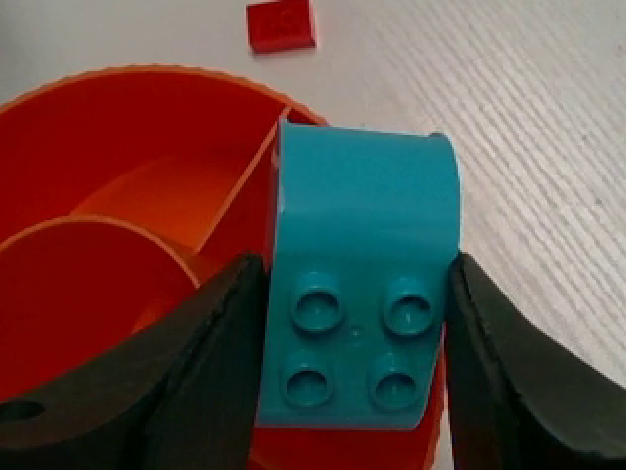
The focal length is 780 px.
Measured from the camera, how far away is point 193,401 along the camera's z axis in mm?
90

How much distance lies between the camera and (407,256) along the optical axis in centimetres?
13.3

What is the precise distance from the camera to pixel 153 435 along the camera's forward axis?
2.96 inches

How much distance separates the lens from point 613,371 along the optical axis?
0.254 meters

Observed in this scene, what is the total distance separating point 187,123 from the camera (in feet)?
0.717

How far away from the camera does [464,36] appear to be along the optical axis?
11.07 inches

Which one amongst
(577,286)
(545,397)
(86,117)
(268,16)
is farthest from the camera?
(268,16)

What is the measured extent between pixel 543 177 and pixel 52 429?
22.6cm

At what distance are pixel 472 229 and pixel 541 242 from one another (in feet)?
0.080

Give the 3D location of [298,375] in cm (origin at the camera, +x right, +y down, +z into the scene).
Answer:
(-0.2, 2.5, 14.2)

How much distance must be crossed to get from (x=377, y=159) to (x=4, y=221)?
13.1 centimetres

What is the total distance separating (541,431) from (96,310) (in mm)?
141

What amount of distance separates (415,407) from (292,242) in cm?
4.1

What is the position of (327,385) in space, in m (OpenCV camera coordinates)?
(0.003, 0.026, 0.139)

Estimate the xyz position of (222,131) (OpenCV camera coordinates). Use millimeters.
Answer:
(-25, -29, 219)

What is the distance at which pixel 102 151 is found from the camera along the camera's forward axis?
22.7 centimetres

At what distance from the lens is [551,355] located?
9.3cm

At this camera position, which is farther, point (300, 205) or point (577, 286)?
point (577, 286)

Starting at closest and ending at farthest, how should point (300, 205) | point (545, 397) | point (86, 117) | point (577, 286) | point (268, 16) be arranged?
point (545, 397)
point (300, 205)
point (86, 117)
point (577, 286)
point (268, 16)

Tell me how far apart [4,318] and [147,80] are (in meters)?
0.066

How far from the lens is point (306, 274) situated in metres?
0.134

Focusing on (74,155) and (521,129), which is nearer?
(74,155)

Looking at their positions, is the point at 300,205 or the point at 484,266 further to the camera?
the point at 484,266
